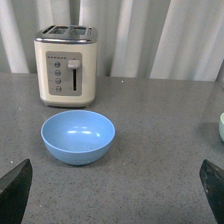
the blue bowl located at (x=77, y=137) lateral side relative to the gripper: Left.
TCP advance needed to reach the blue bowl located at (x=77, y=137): 28.1 cm.
